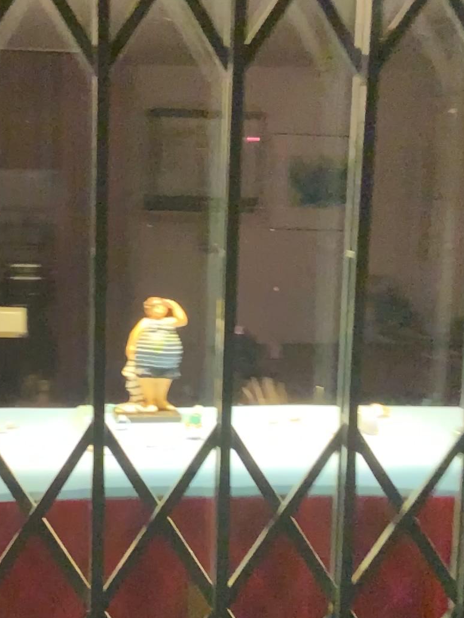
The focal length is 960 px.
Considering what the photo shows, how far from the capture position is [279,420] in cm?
134

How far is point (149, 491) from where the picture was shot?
1.15 metres

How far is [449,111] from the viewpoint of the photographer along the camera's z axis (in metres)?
4.73

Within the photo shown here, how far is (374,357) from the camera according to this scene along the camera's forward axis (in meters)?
4.38

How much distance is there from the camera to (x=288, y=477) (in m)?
1.17

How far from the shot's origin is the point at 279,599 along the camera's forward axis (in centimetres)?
121

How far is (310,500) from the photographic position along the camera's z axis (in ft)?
4.13

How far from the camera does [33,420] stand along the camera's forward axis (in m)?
1.29

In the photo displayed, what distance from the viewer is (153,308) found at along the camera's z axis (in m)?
1.50
